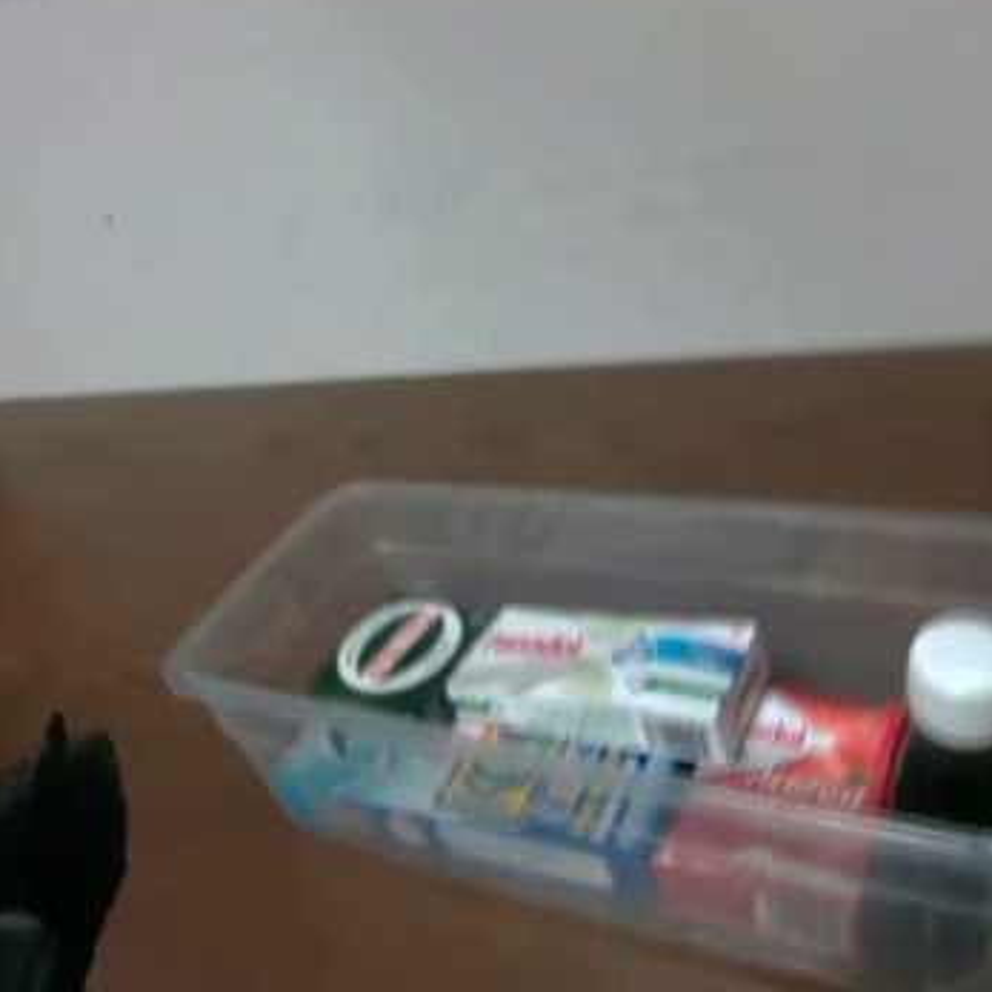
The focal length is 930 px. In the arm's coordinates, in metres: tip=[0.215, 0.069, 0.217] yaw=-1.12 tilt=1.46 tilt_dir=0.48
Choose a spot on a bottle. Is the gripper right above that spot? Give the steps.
Bottle: pixel (961, 761)
Going straight down, the gripper lands: below the image
Offset right in the image ≈ 0.068 m
Offset up in the image ≈ 0.120 m
Image right, in the arm's axes = (cos(yaw), sin(yaw)) = (cos(-1.12), sin(-1.12)) = (0.436, -0.900)
Image up, in the arm's axes = (-sin(yaw), cos(yaw)) = (0.900, 0.436)
Move = offset right · image right + offset up · image up = 0.068 · (0.436, -0.900) + 0.120 · (0.900, 0.436) = (0.138, -0.009) m
New position = tip + move = (0.215, 0.069) + (0.138, -0.009) = (0.353, 0.060) m
Distance to move = √(0.138² + (-0.009)²) = 0.138 m
Lined up (within 0.02 m)? 0.138 ≥ 0.02, so no
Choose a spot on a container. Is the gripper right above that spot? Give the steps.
Container: pixel (839, 576)
Going straight down, the gripper lands: below the image
Offset right in the image ≈ 0.056 m
Offset up in the image ≈ 0.219 m
Image right, in the arm's axes = (cos(yaw), sin(yaw)) = (cos(-1.12), sin(-1.12)) = (0.436, -0.900)
Image up, in the arm's axes = (-sin(yaw), cos(yaw)) = (0.900, 0.436)
Move = offset right · image right + offset up · image up = 0.056 · (0.436, -0.900) + 0.219 · (0.900, 0.436) = (0.222, 0.045) m
New position = tip + move = (0.215, 0.069) + (0.222, 0.045) = (0.437, 0.114) m
Distance to move = √(0.222² + 0.045²) = 0.227 m
Lined up (within 0.02 m)? 0.227 ≥ 0.02, so no
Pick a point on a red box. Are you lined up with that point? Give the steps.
Red box: pixel (764, 881)
Going straight down, the gripper lands: below the image
Offset right in the image ≈ 0.006 m
Offset up in the image ≈ 0.109 m
Image right, in the arm's axes = (cos(yaw), sin(yaw)) = (cos(-1.12), sin(-1.12)) = (0.436, -0.900)
Image up, in the arm's axes = (-sin(yaw), cos(yaw)) = (0.900, 0.436)
Move = offset right · image right + offset up · image up = 0.006 · (0.436, -0.900) + 0.109 · (0.900, 0.436) = (0.101, 0.042) m
New position = tip + move = (0.215, 0.069) + (0.101, 0.042) = (0.316, 0.111) m
Distance to move = √(0.101² + 0.042²) = 0.109 m
Lined up (within 0.02 m)? 0.109 ≥ 0.02, so no
